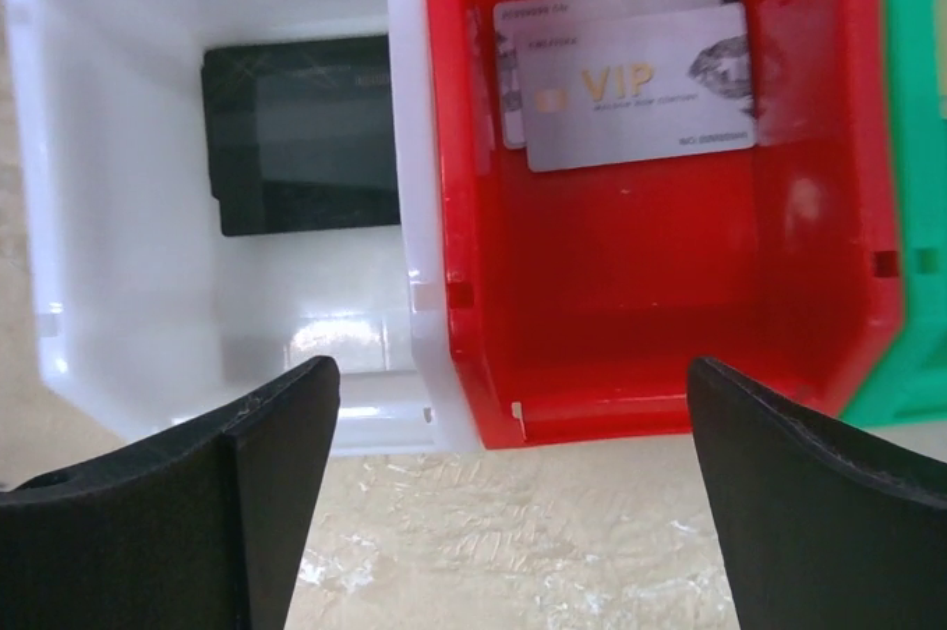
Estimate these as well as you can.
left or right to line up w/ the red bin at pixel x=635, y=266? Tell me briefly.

From what I can see, right.

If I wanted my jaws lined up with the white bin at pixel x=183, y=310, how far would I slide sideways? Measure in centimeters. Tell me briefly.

Should be 12.2 cm to the left.

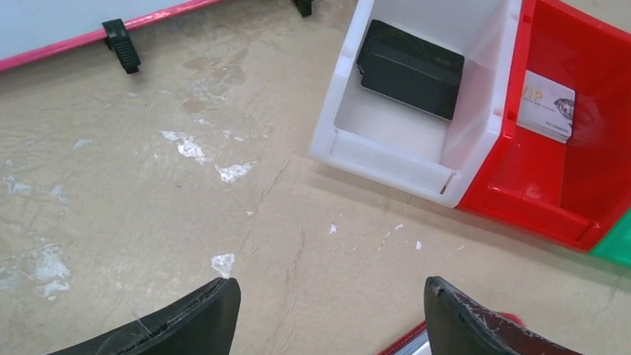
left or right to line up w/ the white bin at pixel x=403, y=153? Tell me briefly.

From what I can see, right.

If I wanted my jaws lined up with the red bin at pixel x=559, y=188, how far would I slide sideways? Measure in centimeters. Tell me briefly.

Should be 20.2 cm to the right.

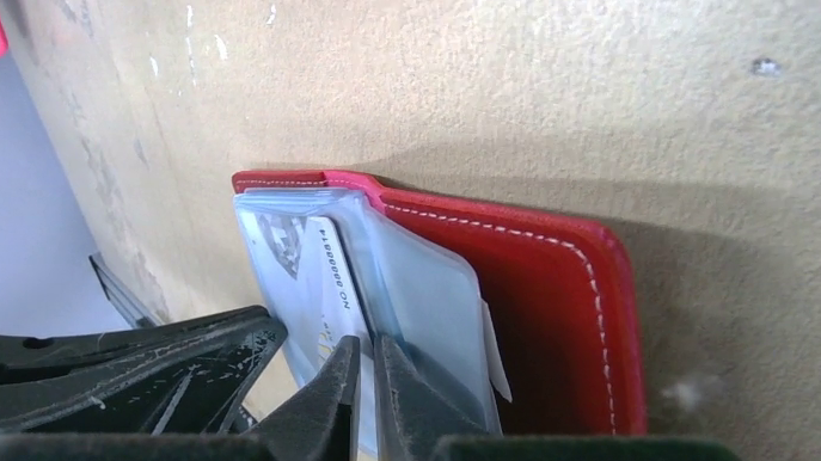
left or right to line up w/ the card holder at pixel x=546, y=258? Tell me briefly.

From what I can see, right.

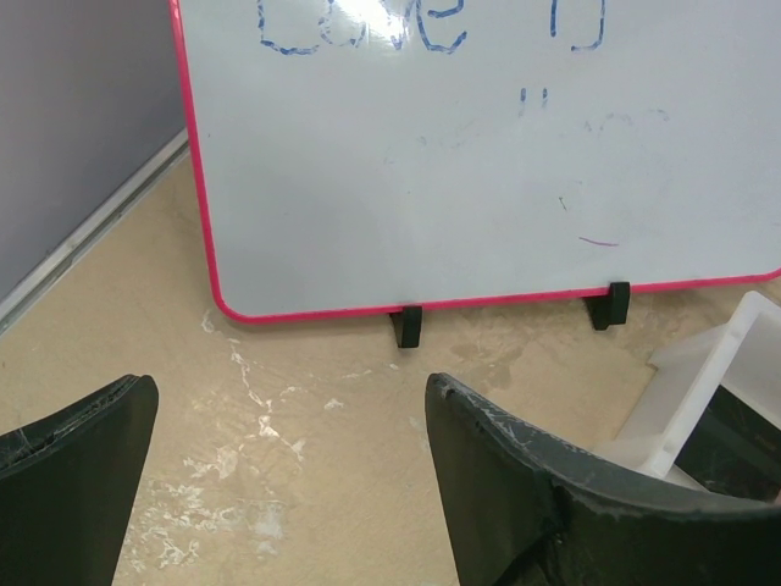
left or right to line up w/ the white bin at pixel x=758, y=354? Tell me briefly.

From what I can see, right.

